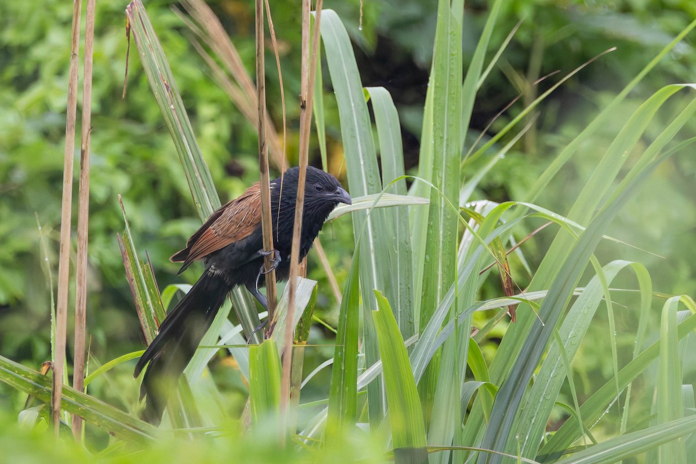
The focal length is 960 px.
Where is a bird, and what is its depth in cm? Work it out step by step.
Position in the image: (232, 269)
Edge pixels: (140, 397), (315, 167)
Span in pixels = √((315 - 140)² + (397 - 167)²) = 289 px
Actual span ≈ 32.9 cm
Depth = focal length · actual span / span in pixels = 960 · 32.9 / 289 = 109.3 cm
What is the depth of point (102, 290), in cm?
139.5
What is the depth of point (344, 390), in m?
0.772
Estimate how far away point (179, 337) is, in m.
0.932
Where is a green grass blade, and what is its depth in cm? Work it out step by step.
Position in the image: (359, 185)
Edge pixels: (334, 13), (376, 424)
Span in pixels = √((376 - 334)² + (424 - 13)²) = 413 px
Actual span ≈ 39.1 cm
Depth = focal length · actual span / span in pixels = 960 · 39.1 / 413 = 90.9 cm
